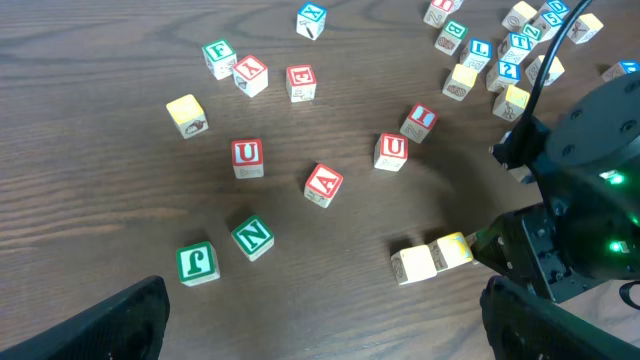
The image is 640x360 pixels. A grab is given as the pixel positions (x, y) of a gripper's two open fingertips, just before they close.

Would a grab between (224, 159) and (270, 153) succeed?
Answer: Yes

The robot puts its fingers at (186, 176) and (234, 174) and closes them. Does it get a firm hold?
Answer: No

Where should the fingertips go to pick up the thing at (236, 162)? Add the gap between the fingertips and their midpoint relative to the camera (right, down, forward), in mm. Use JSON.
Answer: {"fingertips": [[224, 166], [272, 161]], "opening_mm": 50, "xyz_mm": [-79, -18, 350]}

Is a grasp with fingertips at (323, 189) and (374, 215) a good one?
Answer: No

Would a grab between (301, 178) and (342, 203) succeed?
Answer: Yes

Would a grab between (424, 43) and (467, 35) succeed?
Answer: Yes

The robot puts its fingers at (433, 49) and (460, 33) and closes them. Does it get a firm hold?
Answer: Yes

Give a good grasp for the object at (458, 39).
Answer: [[428, 48], [469, 39]]

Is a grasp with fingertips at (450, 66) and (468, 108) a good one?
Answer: Yes

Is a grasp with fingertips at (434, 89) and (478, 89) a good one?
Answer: Yes

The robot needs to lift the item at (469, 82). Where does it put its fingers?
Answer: [[437, 78], [473, 94]]

